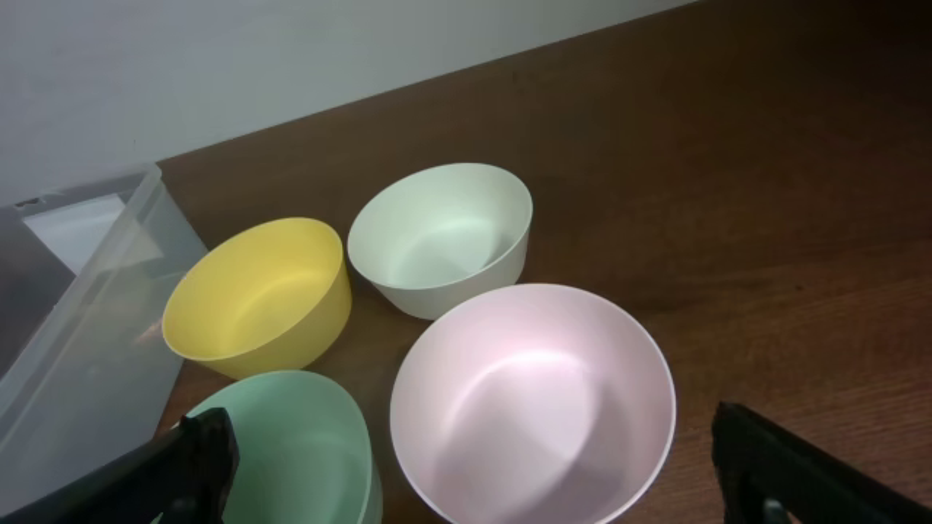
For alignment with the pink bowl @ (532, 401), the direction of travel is right.
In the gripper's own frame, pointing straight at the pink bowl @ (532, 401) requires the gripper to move down.
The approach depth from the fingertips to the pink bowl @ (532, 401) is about 120 millimetres.
